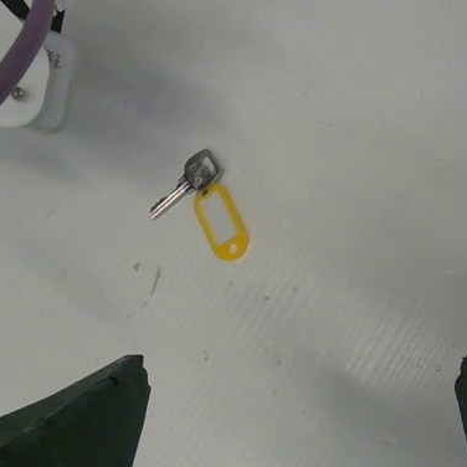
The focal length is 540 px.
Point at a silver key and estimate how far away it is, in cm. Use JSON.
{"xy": [205, 170], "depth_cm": 31.2}
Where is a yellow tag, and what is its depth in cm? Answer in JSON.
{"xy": [230, 245], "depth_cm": 30.3}
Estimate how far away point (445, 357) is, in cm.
26.1
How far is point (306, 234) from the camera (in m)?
0.291
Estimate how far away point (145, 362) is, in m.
0.309
